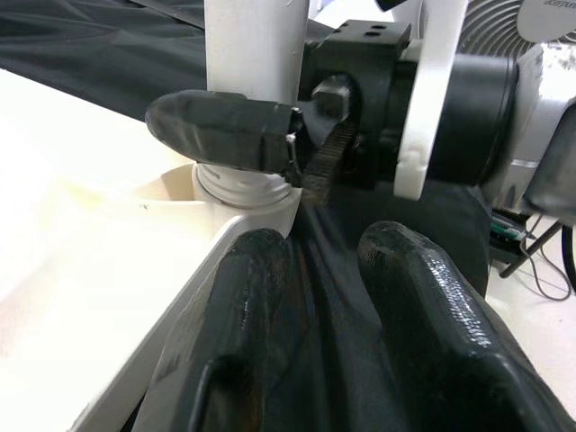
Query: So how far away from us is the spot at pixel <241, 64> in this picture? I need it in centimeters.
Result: 12.7
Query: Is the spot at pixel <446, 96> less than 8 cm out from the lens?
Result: No
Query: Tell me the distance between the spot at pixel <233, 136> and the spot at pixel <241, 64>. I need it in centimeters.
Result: 3.0
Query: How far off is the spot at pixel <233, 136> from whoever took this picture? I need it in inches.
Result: 4.6
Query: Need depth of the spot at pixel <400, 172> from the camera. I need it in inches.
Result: 4.4
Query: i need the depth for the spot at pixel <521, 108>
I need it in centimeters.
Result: 10.4
